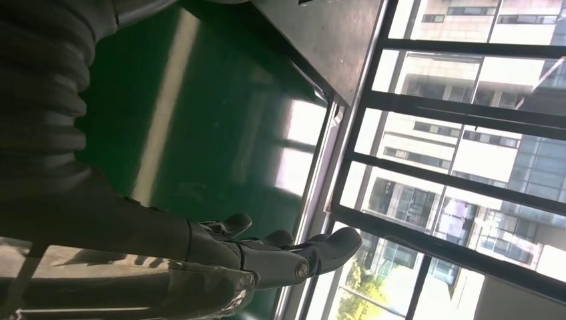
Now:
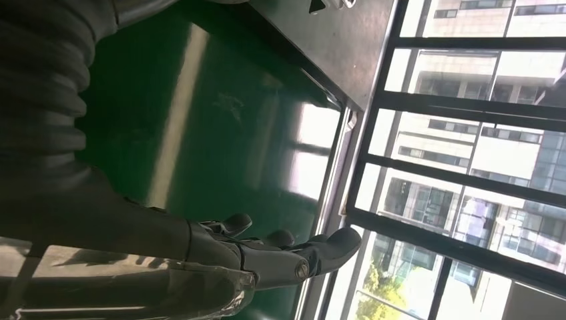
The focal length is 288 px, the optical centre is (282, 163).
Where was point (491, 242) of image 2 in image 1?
[469, 242]
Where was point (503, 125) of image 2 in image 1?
[484, 129]
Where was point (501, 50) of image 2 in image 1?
[484, 55]
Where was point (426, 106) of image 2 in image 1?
[412, 107]
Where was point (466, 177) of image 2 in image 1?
[448, 177]
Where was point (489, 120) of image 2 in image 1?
[471, 123]
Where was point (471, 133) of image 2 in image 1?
[454, 136]
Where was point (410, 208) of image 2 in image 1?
[394, 208]
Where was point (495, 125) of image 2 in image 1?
[476, 128]
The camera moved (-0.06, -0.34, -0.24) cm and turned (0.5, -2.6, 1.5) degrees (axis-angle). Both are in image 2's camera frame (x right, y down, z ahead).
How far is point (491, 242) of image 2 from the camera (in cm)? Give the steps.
Match in image 1: (469, 242)
Lens distortion: small
Corrected for the turn = (469, 242) rotated by (-0.5, 2.6, -1.5) degrees = (491, 242)
Shift in x = 491 - 491 = 0 px, too small to triangulate
Depth ≈ 188.6 cm
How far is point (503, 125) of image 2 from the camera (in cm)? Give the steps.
Match in image 1: (484, 129)
Lens distortion: small
Corrected for the turn = (484, 129) rotated by (-0.5, 2.6, -1.5) degrees = (503, 125)
Shift in x = 503 - 503 = 0 px, too small to triangulate
Depth ≈ 197.2 cm
